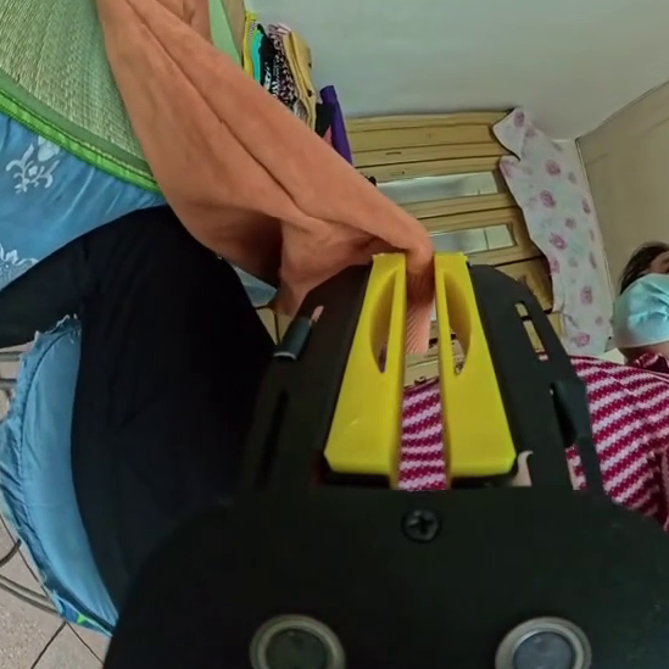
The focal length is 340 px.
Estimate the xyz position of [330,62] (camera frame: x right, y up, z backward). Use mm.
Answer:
(-85, 1210, -1257)

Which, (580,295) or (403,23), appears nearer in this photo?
(403,23)

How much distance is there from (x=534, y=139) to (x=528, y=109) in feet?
0.844

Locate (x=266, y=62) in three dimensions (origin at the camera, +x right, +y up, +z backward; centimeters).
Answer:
(-29.2, 89.4, -94.2)

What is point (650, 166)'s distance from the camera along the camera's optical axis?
1505mm

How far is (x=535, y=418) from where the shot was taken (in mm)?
66

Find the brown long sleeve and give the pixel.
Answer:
[198,122]

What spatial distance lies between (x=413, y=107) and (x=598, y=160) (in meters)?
1.728

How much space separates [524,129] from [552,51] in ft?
1.913

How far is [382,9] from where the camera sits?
923 millimetres

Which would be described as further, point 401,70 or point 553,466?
point 401,70

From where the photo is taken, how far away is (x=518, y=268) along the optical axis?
5.830 ft

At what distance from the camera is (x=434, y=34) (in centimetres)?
106.9

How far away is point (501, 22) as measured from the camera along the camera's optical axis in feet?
3.105

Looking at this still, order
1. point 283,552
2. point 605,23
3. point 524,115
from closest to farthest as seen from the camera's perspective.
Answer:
1. point 283,552
2. point 605,23
3. point 524,115

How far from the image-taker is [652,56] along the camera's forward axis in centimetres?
92.1

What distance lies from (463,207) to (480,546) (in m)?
2.020

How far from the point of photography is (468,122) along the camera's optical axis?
171.6 cm
